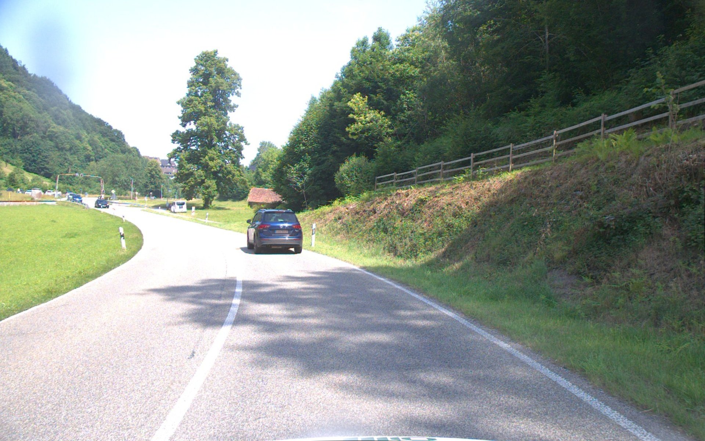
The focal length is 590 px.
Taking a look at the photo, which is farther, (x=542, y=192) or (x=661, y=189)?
(x=542, y=192)

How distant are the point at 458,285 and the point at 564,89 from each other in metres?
20.6

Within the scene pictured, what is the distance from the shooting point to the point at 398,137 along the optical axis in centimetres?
4720

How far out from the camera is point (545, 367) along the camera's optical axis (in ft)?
19.5

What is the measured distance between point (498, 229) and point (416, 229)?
723 centimetres

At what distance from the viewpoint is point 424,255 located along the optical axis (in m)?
20.4

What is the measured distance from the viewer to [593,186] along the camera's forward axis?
42.5 ft

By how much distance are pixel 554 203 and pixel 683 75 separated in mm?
7641

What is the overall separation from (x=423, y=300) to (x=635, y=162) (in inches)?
226

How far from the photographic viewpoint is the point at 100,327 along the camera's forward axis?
814 centimetres

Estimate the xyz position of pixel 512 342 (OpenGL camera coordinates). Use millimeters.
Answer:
(1873, -1446, -7178)

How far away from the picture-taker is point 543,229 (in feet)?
44.2

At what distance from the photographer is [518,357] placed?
21.1 feet

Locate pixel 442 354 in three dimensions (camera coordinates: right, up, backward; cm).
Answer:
(94, -145, -659)

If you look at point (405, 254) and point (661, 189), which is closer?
point (661, 189)

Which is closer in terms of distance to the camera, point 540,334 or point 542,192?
point 540,334

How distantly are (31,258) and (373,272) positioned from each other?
20.0 m

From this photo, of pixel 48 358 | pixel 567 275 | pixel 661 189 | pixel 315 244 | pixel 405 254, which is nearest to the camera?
pixel 48 358

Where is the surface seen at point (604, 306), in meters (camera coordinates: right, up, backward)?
(3.83, -1.32, -9.21)

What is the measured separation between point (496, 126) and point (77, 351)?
2907 cm

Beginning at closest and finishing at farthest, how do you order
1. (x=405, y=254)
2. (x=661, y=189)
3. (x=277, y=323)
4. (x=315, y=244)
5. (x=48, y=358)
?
(x=48, y=358) → (x=277, y=323) → (x=661, y=189) → (x=405, y=254) → (x=315, y=244)

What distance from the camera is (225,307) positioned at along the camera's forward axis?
9831mm

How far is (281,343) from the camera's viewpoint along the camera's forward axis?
23.2ft
